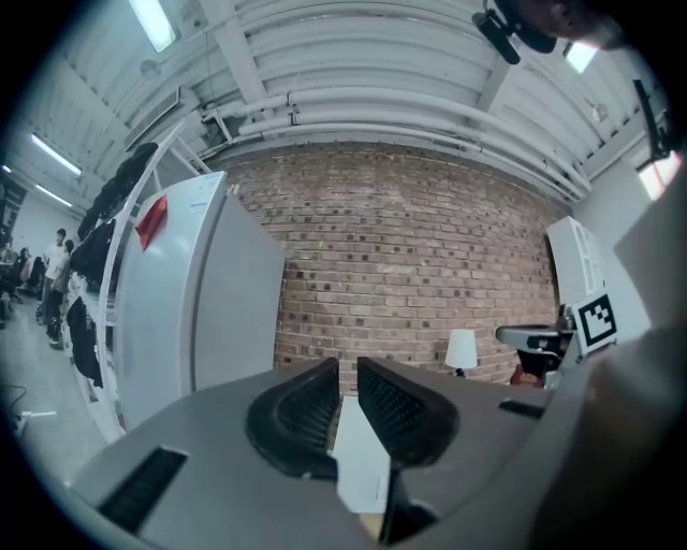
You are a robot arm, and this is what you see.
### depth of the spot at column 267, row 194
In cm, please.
104.3

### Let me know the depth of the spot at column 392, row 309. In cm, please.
83.5

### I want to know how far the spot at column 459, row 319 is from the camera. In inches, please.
31.6

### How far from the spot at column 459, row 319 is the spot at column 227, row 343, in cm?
109.8

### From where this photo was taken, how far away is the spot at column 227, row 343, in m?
0.420

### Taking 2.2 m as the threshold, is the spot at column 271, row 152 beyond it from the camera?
no

